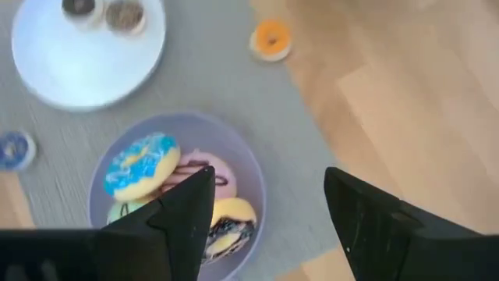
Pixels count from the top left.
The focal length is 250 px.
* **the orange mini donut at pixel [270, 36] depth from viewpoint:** 0.31 m
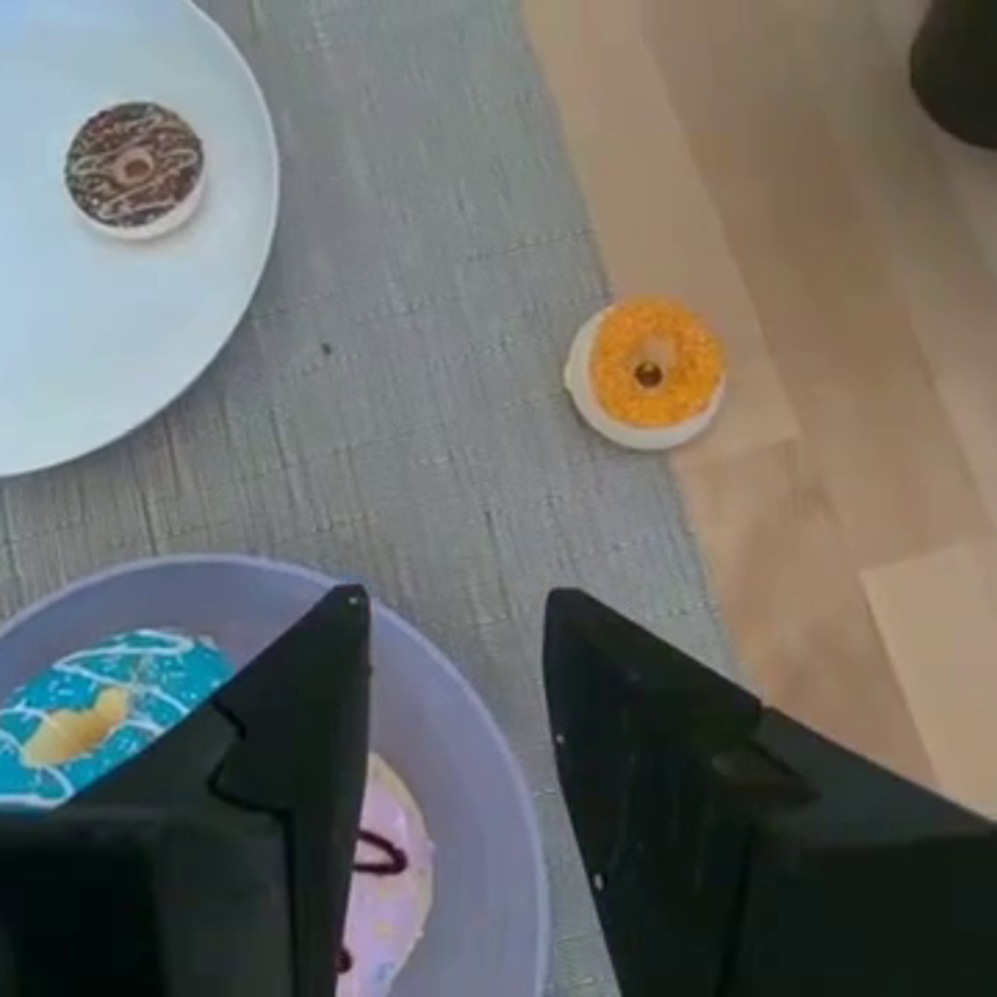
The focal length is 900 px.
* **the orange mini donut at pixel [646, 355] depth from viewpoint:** 0.29 m
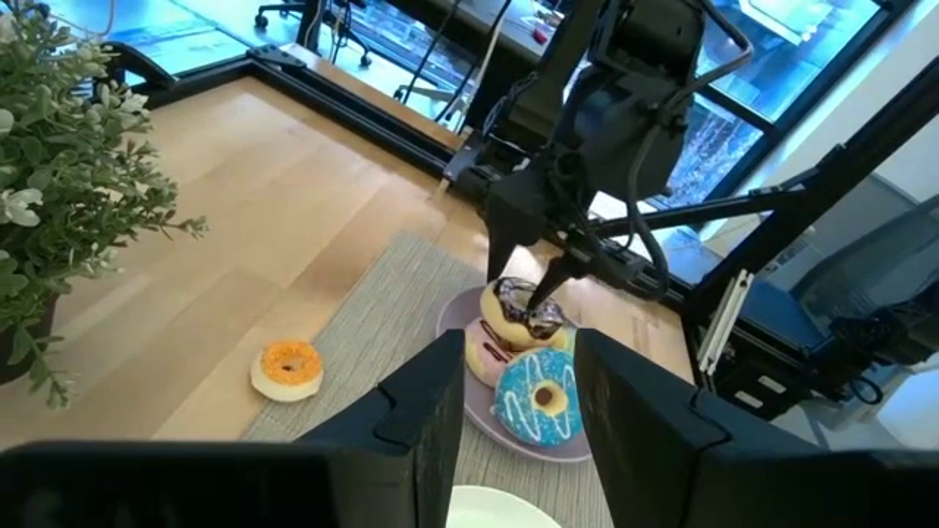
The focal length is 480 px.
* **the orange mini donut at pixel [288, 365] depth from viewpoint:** 0.35 m
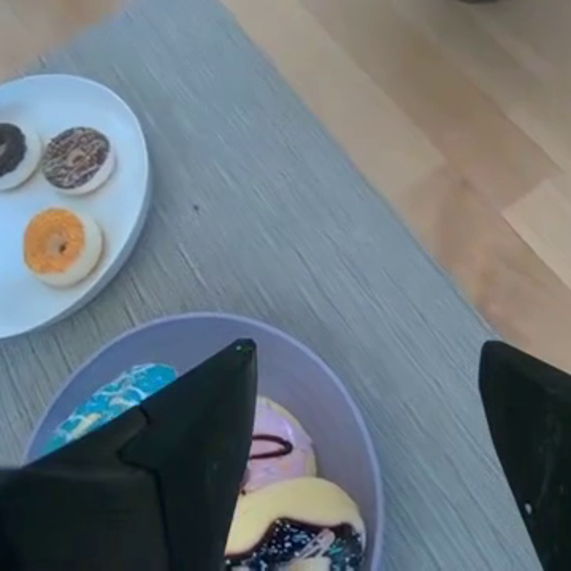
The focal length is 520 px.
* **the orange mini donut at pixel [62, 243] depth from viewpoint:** 0.33 m
